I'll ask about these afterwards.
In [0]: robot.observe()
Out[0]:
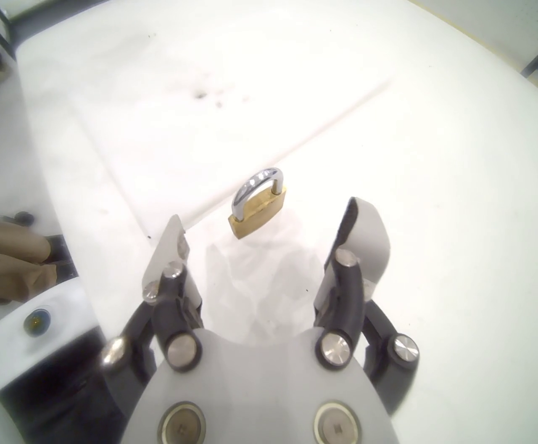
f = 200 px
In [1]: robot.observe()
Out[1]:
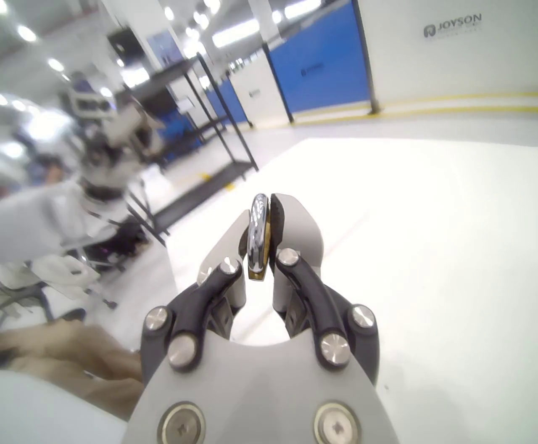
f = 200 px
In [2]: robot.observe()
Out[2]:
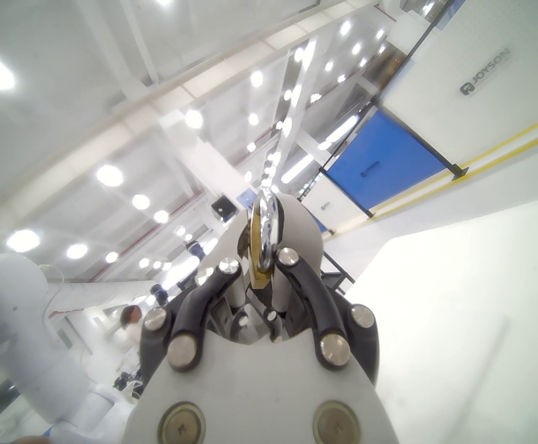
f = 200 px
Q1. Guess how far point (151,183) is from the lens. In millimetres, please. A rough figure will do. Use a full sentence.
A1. The depth at point (151,183) is 5106 mm.

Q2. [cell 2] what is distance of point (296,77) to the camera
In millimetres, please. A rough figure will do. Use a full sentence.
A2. The photo places point (296,77) at a depth of 5660 mm.

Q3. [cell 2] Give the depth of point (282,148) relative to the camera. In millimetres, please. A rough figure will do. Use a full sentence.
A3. Point (282,148) appears at a camera distance of 6636 mm.

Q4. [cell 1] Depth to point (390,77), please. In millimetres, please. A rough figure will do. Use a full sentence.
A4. Point (390,77) sits 1941 mm from the camera.

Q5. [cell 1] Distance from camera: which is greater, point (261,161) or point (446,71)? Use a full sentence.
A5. Comparing point (446,71) and point (261,161), the more distant object is point (261,161).

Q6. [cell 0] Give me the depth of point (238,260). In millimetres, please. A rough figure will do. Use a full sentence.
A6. The range from the camera to point (238,260) is 153 mm.

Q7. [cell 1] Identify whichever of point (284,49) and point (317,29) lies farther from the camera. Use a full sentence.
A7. Depth comparison of point (284,49) and point (317,29): the farther is point (284,49).

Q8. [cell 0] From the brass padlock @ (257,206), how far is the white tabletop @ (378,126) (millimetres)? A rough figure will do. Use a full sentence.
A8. The Euclidean distance from the brass padlock @ (257,206) to the white tabletop @ (378,126) measures 165 mm.

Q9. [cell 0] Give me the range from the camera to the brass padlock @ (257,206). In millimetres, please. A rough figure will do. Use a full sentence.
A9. The brass padlock @ (257,206) is at a depth of 139 mm.

